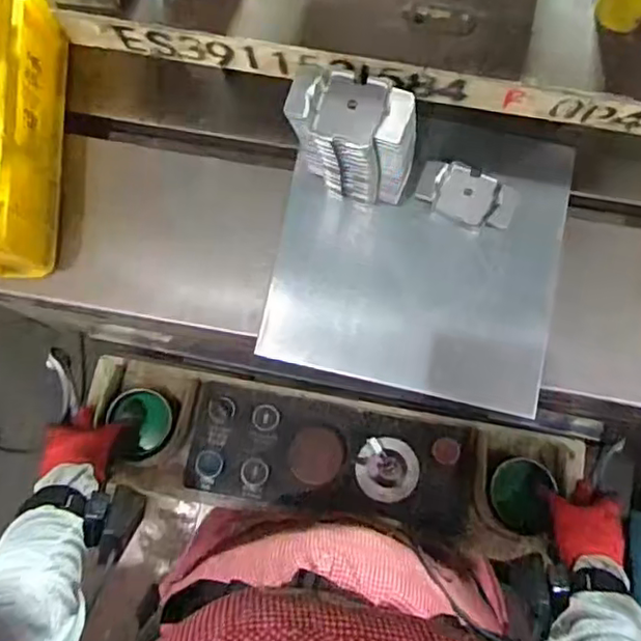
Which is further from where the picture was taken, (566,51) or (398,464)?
(398,464)

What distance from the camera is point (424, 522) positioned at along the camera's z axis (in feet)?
2.284

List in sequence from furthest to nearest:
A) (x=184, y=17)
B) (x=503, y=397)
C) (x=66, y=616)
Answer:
(x=503, y=397), (x=184, y=17), (x=66, y=616)

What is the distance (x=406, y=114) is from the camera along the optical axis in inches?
17.92

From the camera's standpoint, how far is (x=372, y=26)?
524 millimetres

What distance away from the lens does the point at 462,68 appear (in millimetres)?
521

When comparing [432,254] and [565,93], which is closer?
[565,93]

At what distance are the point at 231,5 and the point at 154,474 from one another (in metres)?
0.471

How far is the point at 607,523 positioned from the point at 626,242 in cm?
27.3

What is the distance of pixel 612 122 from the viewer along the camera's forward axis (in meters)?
0.539

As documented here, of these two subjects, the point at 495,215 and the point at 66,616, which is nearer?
the point at 66,616

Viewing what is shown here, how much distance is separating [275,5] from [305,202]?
17.4 centimetres

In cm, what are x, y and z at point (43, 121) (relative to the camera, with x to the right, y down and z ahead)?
(-26.6, -19.0, 61.7)

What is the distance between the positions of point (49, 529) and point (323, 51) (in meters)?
0.441

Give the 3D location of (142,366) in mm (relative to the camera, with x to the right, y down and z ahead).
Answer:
(-205, 53, 743)

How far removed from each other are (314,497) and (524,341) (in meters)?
0.279

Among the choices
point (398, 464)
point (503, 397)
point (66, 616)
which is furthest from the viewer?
point (398, 464)

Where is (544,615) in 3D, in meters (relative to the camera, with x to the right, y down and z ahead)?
(0.182, 0.240, 0.525)

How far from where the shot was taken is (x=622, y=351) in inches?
23.84

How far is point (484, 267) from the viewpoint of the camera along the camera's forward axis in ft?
2.002

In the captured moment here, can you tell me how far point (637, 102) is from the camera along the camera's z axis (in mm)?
506

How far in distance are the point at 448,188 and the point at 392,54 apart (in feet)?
0.464

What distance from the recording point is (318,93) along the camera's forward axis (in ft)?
1.580
